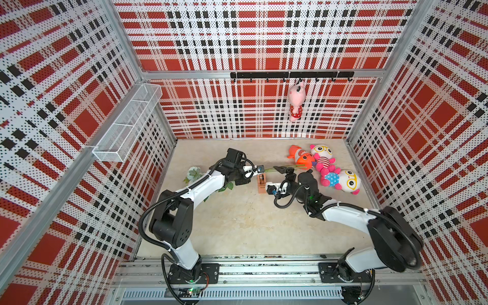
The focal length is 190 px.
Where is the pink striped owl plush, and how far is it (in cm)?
(323, 154), 106.3 cm
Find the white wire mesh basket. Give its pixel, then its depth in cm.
(144, 101), 79.6 cm
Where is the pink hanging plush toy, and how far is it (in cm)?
(296, 93), 91.5 cm
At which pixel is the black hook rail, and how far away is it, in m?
(234, 75), 0.896 m
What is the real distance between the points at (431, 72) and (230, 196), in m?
0.994
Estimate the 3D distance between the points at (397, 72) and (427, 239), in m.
0.730
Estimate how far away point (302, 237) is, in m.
0.847
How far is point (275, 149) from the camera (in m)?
1.191
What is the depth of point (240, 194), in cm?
98.4
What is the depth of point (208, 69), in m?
0.907
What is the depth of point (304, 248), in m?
0.822
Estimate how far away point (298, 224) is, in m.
0.889
